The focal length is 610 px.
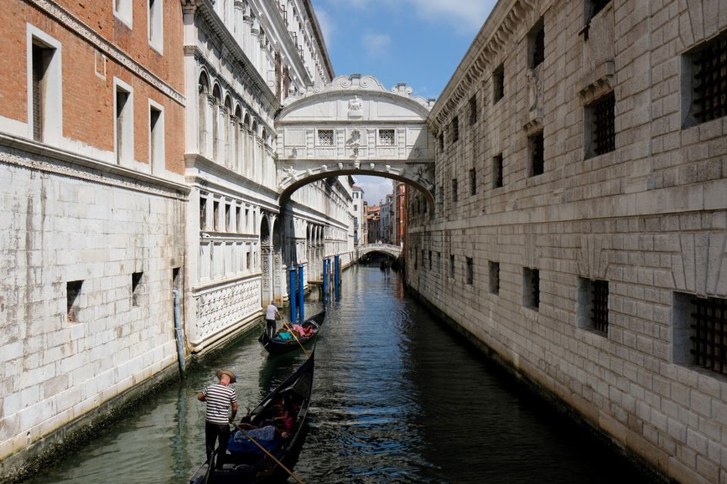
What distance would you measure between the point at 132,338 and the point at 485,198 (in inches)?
335

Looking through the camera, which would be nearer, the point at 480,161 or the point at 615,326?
the point at 615,326

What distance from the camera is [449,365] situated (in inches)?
542

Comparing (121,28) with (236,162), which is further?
(236,162)

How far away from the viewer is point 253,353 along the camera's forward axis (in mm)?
15117

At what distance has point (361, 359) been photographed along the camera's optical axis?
1465 cm

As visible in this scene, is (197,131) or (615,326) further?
(197,131)

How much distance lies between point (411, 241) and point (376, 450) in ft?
84.5

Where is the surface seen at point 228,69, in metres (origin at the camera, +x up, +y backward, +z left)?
(4.47, -15.80, 3.48)

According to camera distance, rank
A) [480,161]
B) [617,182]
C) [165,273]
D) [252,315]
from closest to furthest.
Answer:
[617,182]
[165,273]
[480,161]
[252,315]

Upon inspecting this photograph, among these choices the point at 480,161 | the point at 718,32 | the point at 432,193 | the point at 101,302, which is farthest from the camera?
the point at 432,193

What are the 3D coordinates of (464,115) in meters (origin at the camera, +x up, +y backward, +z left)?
(3.58, -17.16, -2.86)

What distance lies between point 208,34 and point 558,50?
8.06 meters

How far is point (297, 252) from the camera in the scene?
3002cm

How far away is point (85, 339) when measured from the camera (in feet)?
27.6

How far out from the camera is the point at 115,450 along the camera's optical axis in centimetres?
805

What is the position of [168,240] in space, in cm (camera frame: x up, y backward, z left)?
(2, -1177, 376)

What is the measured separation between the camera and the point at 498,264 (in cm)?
1367

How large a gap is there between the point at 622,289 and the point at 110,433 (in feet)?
23.5

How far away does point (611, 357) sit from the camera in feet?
24.5

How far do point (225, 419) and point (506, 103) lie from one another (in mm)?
8912

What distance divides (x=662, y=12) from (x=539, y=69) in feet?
13.9

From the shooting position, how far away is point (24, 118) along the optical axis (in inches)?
280
